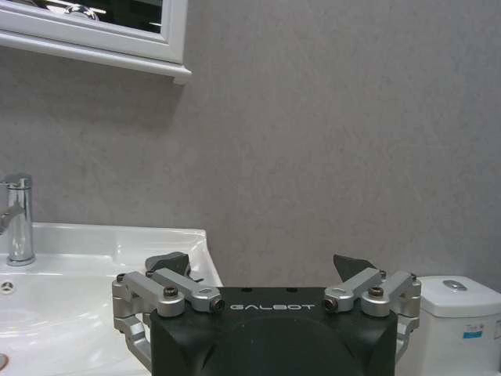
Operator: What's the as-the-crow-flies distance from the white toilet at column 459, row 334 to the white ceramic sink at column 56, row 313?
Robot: The white ceramic sink at column 56, row 313 lies at a distance from the white toilet at column 459, row 334 of about 43.3 inches.
